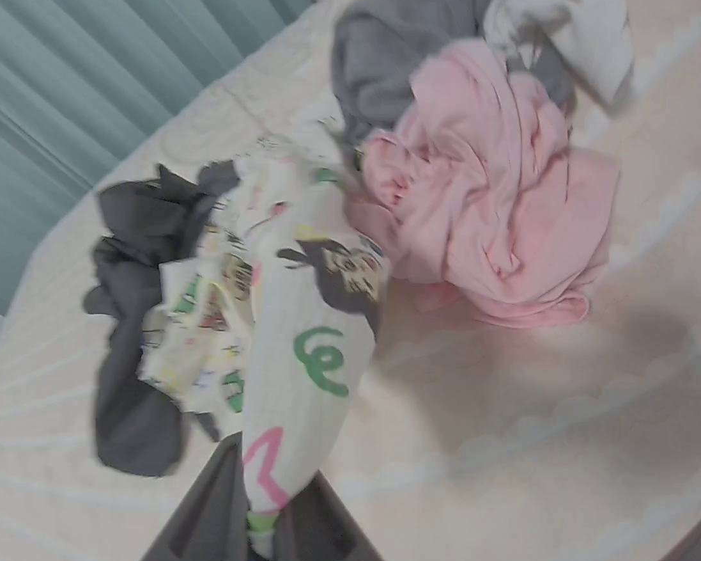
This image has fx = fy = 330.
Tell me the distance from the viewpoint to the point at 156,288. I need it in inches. roughly 11.3 in
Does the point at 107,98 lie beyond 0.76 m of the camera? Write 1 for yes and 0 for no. 1
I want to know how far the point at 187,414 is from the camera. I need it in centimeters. roughly 27.7 cm
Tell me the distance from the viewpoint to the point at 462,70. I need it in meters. roughly 0.173 m
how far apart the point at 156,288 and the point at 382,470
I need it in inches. roughly 10.1 in
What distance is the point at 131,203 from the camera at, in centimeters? roughly 30.0 cm
